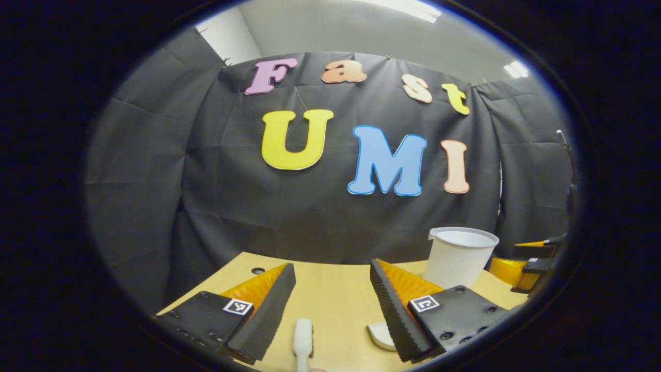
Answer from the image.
Camera distance of the surface at (x=403, y=230)?
1) 383 millimeters 2) 554 millimeters
-> 2
Farther one, the surface at (x=271, y=112) or the surface at (x=239, y=296)?
1) the surface at (x=271, y=112) 2) the surface at (x=239, y=296)
-> 1
Find the depth of the surface at (x=347, y=146).
1) 1001 millimeters 2) 549 millimeters
-> 2
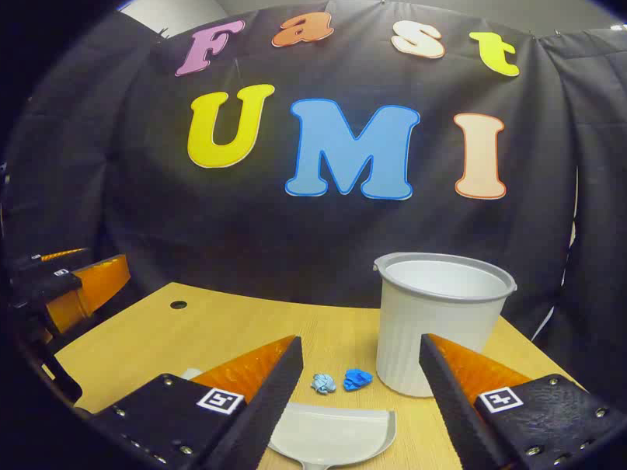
Camera distance of the surface at (x=356, y=190)?
1) 163 millimeters 2) 333 millimeters 3) 80 millimeters 4) 677 millimeters
-> 4
Farther one, the surface at (x=172, y=241) or the surface at (x=517, y=269)?
1) the surface at (x=172, y=241) 2) the surface at (x=517, y=269)
-> 1
Find the depth of the surface at (x=223, y=287).
1) 781 millimeters 2) 3073 millimeters 3) 1549 millimeters 4) 393 millimeters
-> 1
